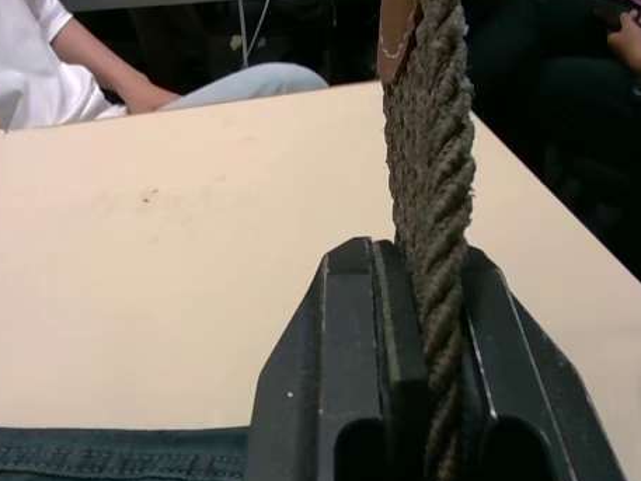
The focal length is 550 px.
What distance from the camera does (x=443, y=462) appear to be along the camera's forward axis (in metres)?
0.059

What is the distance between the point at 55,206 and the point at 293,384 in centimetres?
42.3

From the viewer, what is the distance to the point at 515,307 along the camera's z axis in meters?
0.068

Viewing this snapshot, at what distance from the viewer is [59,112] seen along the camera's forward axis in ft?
2.689

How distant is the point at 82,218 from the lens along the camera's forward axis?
42.0 cm

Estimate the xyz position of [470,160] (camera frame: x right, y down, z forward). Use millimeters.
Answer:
(18, -10, 66)

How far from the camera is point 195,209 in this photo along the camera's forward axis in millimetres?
423

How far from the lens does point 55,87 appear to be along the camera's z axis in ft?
2.716

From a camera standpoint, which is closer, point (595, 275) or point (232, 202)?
point (595, 275)

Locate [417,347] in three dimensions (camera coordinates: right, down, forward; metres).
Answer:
(0.011, 0.012, 0.062)

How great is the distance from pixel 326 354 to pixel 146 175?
1.418 feet

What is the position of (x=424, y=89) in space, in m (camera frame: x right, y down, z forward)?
(0.014, -0.020, 0.074)

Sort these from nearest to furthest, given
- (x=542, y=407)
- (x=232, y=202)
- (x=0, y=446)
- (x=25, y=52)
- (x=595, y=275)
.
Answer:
1. (x=542, y=407)
2. (x=0, y=446)
3. (x=595, y=275)
4. (x=232, y=202)
5. (x=25, y=52)

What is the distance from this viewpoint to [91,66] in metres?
0.913

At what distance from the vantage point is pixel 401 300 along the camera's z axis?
6.8 centimetres

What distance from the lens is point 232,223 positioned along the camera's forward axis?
1.341 ft

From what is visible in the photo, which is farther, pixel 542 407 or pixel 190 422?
pixel 190 422

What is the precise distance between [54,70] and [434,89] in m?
0.899

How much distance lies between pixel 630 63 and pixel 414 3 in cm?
105.6

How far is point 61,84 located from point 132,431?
71.7cm

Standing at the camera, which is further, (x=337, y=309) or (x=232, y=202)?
(x=232, y=202)

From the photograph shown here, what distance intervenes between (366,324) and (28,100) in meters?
0.857

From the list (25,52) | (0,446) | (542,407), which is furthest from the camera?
(25,52)
